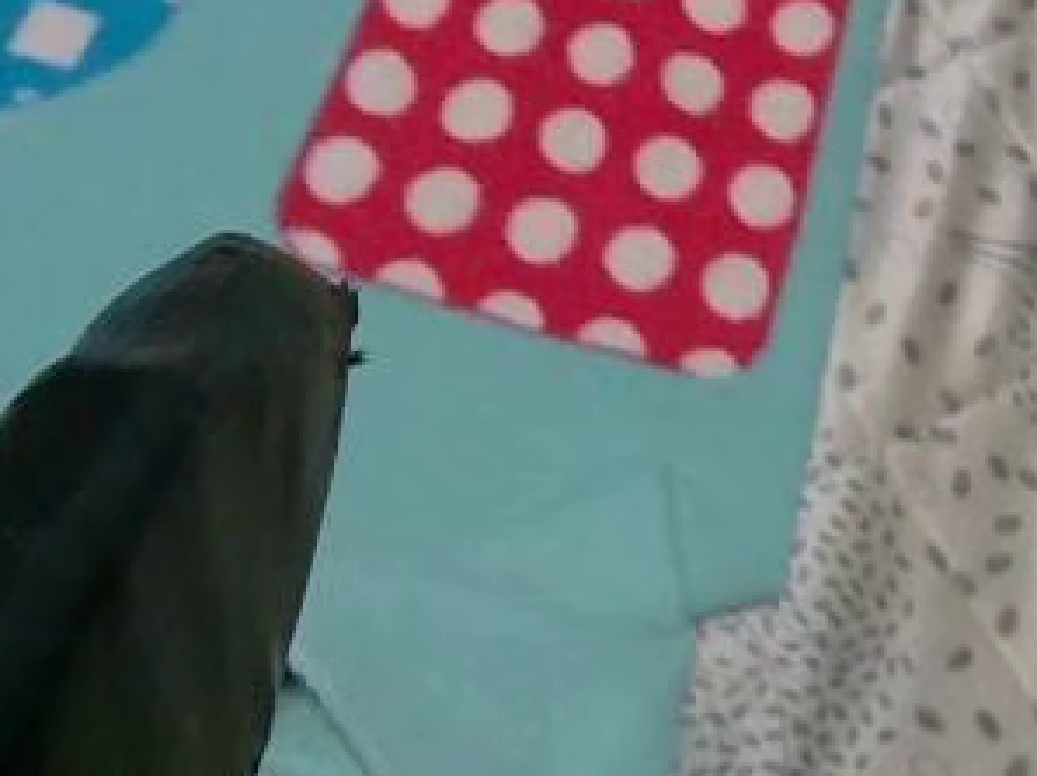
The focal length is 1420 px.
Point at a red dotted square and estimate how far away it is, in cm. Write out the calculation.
Position in the image: (561, 144)
Edge pixels: (353, 42), (809, 179)
Size in pixels = sqrt((809 - 353)**2 + (179 - 42)**2) = 476 px
Real size ~ 13.3 cm
Depth = focal length * real size / size in pixels = 1420 * 13.3 / 476 = 39.7 cm
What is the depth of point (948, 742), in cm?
35.6
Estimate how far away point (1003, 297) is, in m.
0.410
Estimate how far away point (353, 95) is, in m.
0.386
